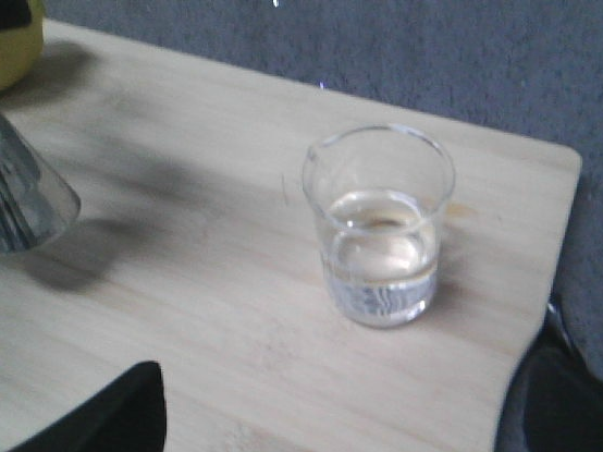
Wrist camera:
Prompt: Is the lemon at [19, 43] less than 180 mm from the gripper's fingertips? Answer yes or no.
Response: no

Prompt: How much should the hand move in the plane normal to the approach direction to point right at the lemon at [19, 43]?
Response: left 172 mm, then up 74 mm

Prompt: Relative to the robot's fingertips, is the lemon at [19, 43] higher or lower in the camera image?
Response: higher

